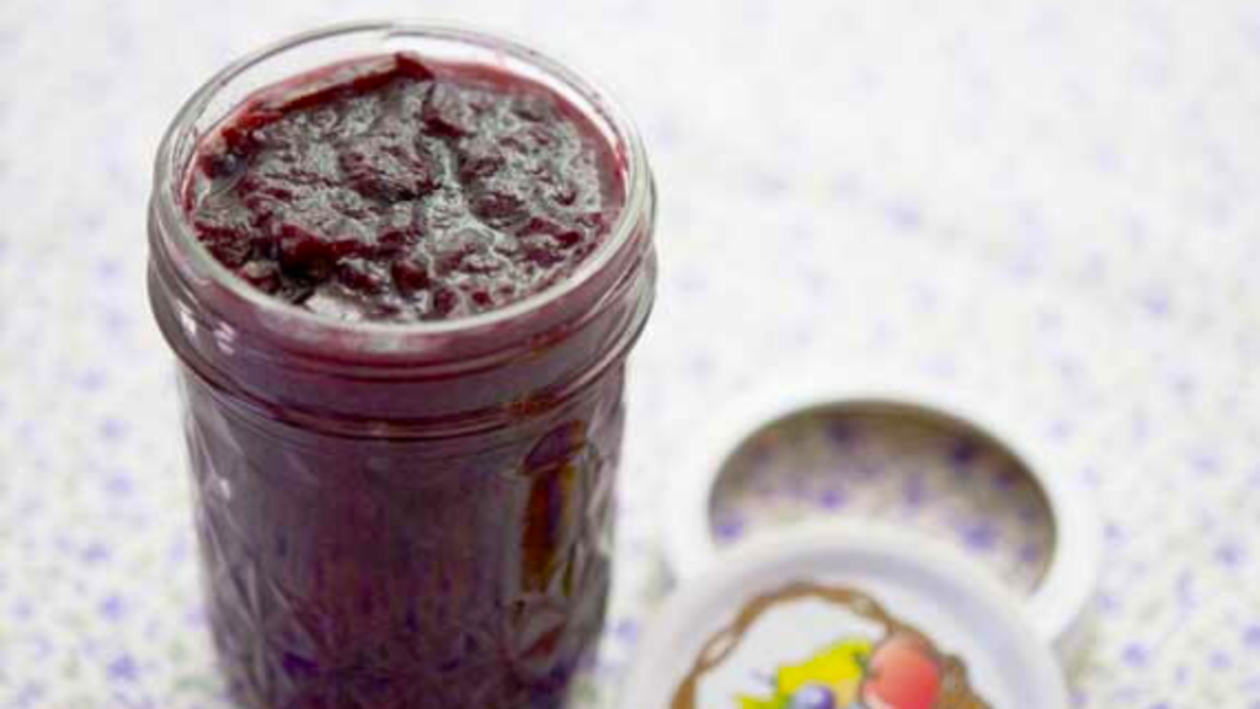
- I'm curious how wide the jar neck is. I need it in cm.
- ~6.7 centimeters.
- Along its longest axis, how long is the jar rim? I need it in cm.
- ~6.9 centimeters.
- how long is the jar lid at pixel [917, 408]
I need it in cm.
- ~7.2 centimeters.
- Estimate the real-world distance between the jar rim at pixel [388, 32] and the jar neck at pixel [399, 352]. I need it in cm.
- ~6.7 centimeters.
